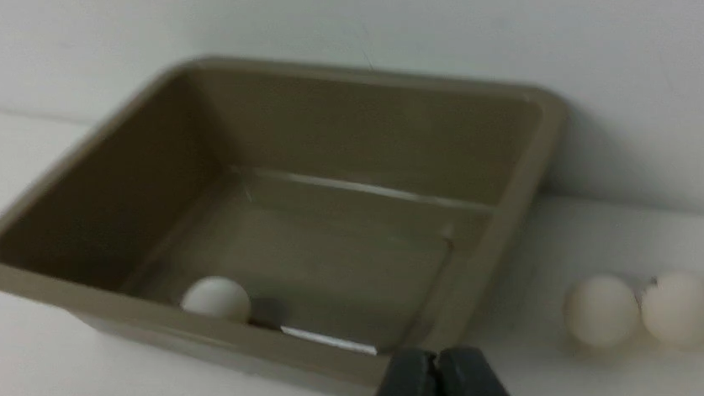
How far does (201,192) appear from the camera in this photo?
1.897 feet

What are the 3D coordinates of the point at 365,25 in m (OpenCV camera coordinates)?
(0.009, -0.110, 0.487)

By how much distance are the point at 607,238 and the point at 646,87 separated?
0.092m

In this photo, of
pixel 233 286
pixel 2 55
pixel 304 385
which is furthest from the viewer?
pixel 2 55

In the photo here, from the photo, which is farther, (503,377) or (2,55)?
(2,55)

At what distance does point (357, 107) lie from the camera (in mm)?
508

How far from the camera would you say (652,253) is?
1.421 ft

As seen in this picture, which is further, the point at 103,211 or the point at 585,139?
the point at 103,211

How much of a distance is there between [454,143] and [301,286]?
0.134m

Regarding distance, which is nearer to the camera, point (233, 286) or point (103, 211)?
point (233, 286)

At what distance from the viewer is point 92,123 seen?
0.671m

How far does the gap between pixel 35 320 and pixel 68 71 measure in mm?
246

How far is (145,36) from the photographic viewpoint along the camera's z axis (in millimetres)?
587

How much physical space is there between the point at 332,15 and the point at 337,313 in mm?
190

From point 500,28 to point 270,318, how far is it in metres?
0.219

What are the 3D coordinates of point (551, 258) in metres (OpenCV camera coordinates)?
(0.119, 0.036, 0.446)

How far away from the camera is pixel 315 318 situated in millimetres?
450

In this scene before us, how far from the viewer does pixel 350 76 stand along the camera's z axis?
0.498m

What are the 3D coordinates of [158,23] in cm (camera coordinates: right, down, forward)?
(-14.0, -12.7, 57.0)

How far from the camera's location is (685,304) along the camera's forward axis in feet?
1.253

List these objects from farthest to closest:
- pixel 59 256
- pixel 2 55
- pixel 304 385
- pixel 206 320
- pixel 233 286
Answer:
1. pixel 2 55
2. pixel 59 256
3. pixel 233 286
4. pixel 304 385
5. pixel 206 320

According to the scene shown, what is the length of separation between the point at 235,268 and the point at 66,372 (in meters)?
0.113

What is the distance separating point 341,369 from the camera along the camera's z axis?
0.319 m
